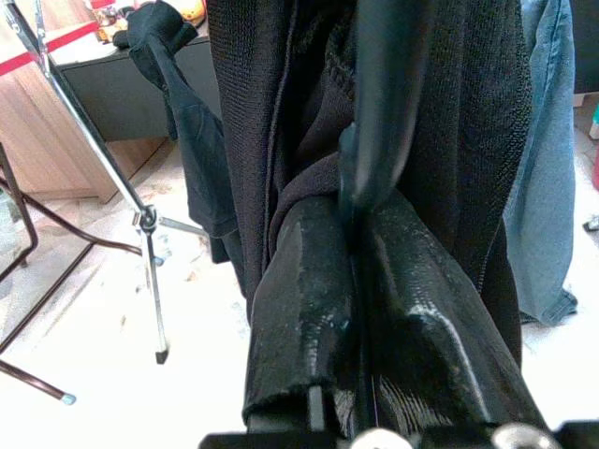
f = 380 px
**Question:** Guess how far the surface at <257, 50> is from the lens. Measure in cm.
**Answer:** about 8.7 cm

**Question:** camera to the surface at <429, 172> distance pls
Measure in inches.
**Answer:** about 3.5 in

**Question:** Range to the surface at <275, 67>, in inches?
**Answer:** about 3.4 in

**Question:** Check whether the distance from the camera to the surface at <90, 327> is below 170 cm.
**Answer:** yes

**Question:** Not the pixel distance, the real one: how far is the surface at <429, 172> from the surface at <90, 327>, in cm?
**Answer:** about 119.7 cm

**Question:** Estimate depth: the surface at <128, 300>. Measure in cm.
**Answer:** about 110.3 cm

